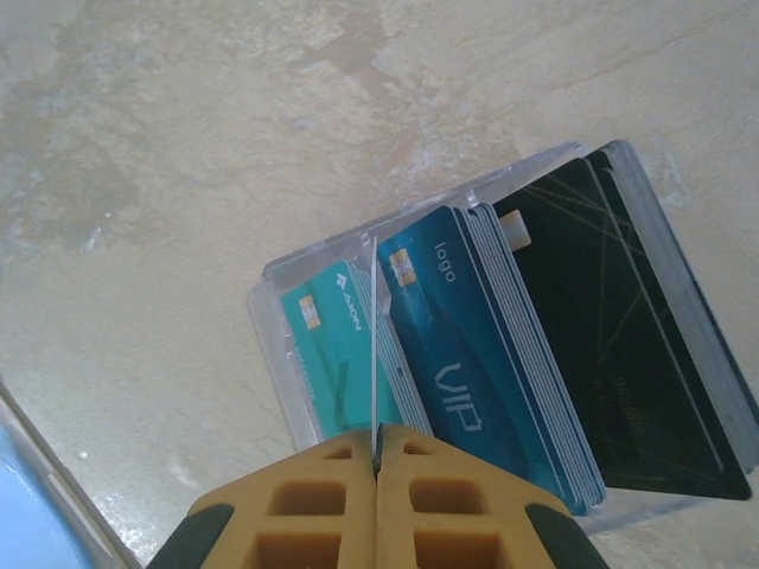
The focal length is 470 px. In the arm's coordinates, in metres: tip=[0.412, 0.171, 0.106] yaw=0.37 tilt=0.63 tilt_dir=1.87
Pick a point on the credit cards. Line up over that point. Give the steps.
Credit cards: at (457, 356)
Going straight down, the gripper lands at: (373, 419)
Gap right in the picture: about 0.023 m
Gap up in the picture: about 0.019 m
Picture right, in the arm's axes = (cos(yaw), sin(yaw)) = (cos(0.37), sin(0.37)) = (0.932, 0.362)
Picture up, in the arm's axes = (-sin(yaw), cos(yaw)) = (-0.362, 0.932)
Move = gap right * picture right + gap up * picture up = 0.023 * (0.932, 0.362) + 0.019 * (-0.362, 0.932) = (0.015, 0.026) m
Target = tip + move = (0.412, 0.171) + (0.015, 0.026) = (0.427, 0.197) m
Distance to move = sqrt(0.015^2 + 0.026^2) = 0.030 m
Lined up before moving (within 0.02 m)? 0.030 >= 0.02, so no
